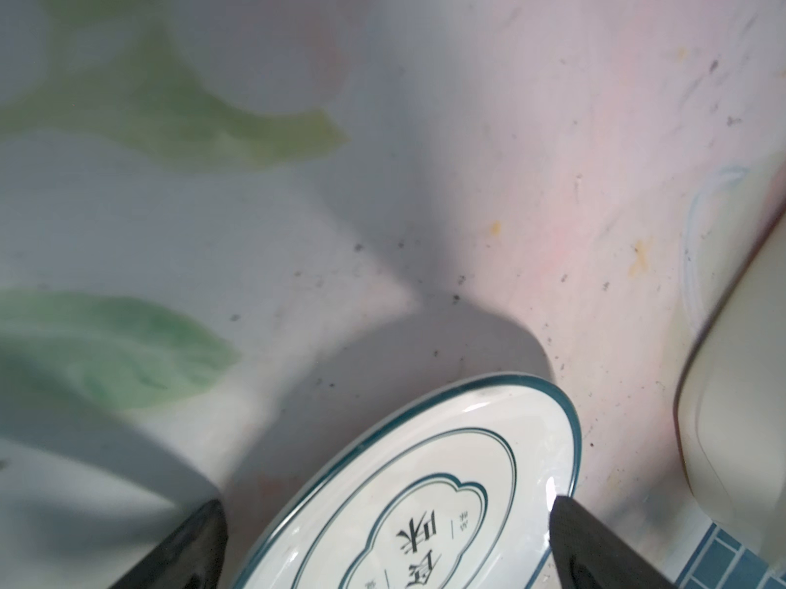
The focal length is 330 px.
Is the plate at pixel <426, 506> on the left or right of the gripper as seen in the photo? right
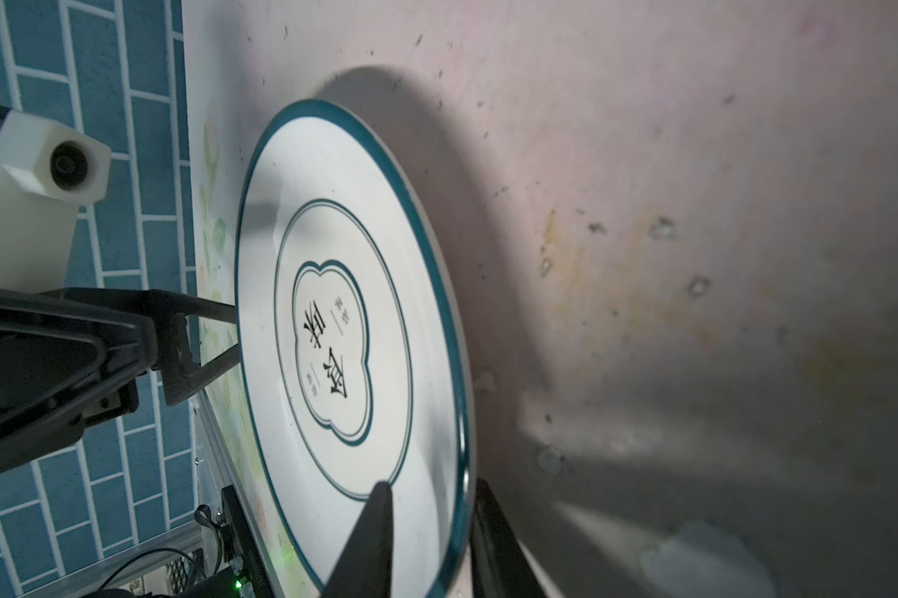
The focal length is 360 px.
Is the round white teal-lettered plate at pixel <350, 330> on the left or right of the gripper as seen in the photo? left
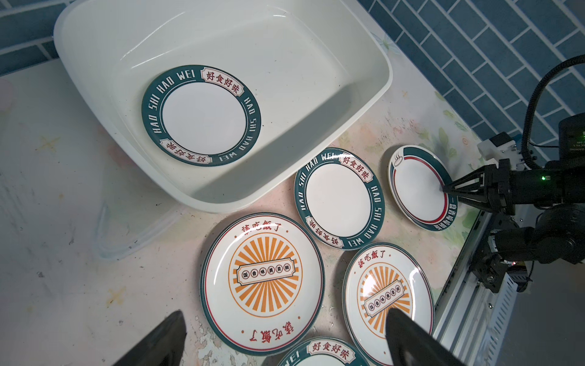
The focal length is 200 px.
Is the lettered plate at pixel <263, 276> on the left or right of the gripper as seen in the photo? left
